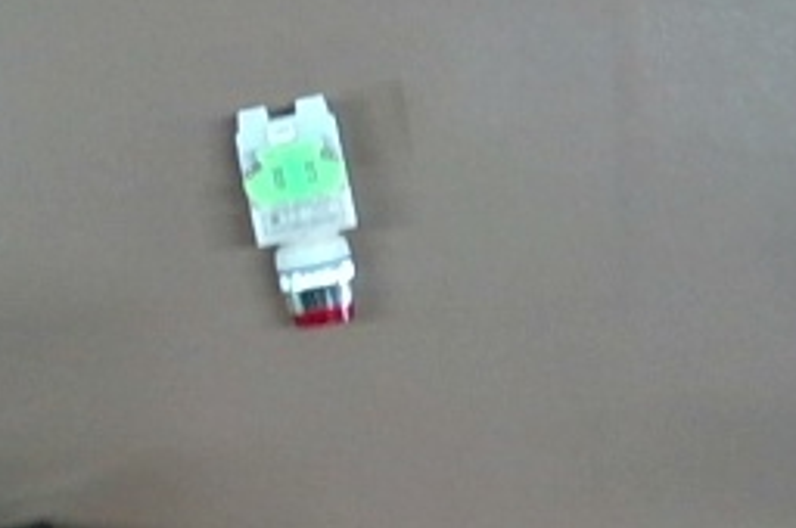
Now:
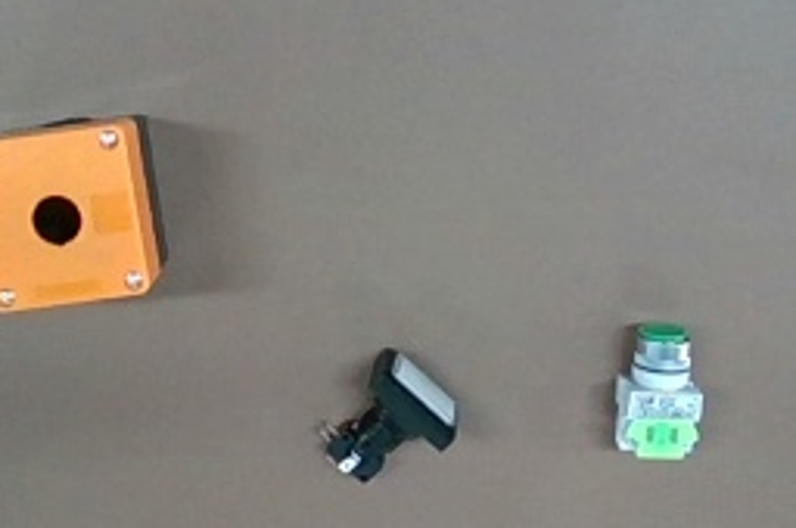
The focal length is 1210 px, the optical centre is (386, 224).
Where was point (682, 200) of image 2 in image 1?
out of view
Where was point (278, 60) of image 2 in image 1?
[215, 438]
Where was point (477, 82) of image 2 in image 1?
[467, 443]
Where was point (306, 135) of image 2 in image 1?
[257, 527]
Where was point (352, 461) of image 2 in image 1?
out of view
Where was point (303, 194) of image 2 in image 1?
out of view
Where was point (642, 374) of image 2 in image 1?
out of view
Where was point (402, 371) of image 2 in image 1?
out of view
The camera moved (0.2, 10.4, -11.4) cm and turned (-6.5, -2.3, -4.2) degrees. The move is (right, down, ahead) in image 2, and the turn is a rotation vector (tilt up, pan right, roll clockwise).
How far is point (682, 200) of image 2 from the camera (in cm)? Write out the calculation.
In image 1: out of view, so can't triangulate
Depth ≈ 60.4 cm
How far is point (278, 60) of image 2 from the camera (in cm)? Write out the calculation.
In image 1: (215, 438)
Lens distortion: small
With the camera's turn undone = (215, 438) rotated by (6.5, 2.3, 4.2) degrees = (256, 287)
Disparity in y = 287 - 60 = 227 px
Pixels from centre = 287 - 224 = 63 px
Depth = (focal length × move down - pixels from centre × move ahead) / disparity = (1210 × 10.4 - 63 × (-11.4)) / 227 = (12584 - (-718.2)) / 227 = 13302.2 / 227 = 58.6 cm
